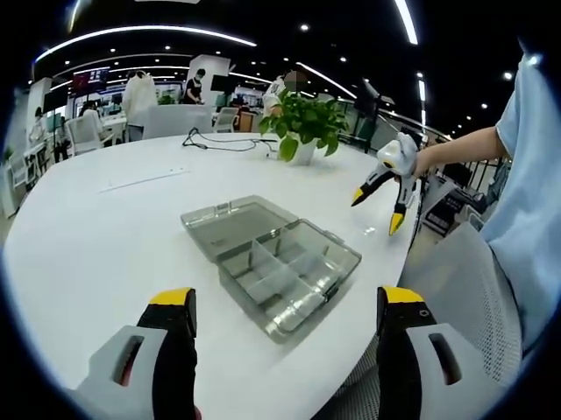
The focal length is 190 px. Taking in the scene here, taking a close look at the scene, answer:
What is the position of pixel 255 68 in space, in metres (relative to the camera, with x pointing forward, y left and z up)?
(4.527, 0.923, 4.406)

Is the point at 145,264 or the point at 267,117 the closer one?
the point at 145,264

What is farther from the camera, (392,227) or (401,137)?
(392,227)

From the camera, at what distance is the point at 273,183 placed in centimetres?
52.4

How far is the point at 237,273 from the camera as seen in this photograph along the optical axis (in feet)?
0.757

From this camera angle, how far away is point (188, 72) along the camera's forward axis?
3.718 metres

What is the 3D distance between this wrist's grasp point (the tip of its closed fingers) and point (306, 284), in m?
0.067

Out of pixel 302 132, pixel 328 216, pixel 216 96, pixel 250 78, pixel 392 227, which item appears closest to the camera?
pixel 392 227

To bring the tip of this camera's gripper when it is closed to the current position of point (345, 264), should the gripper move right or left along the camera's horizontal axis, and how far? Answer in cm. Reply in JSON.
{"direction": "right", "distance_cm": 8.1}

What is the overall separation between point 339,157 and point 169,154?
94.7 cm

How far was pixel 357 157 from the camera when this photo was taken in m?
1.340

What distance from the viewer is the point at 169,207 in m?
0.321

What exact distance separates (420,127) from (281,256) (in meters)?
5.969

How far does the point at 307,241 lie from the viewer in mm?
299

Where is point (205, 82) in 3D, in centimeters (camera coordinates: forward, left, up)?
(401.3, 226.4, 360.7)

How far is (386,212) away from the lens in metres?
0.523

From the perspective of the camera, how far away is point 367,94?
1613 mm

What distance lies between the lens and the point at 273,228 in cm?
29.2

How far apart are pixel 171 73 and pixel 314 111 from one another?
249.34 inches

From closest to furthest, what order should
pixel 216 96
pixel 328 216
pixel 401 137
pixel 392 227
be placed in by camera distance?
pixel 401 137, pixel 392 227, pixel 328 216, pixel 216 96

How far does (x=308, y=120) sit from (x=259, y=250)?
21.73 inches

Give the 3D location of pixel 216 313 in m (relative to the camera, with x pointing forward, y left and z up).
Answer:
(0.175, 0.078, -0.119)

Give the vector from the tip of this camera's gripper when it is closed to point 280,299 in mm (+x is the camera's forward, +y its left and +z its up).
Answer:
(96, 9, -55)

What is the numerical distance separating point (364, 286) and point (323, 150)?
41.40 inches

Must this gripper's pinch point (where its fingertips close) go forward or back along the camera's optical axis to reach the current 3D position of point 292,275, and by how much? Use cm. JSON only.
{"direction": "forward", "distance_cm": 7.3}

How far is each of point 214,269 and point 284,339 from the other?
0.130 m
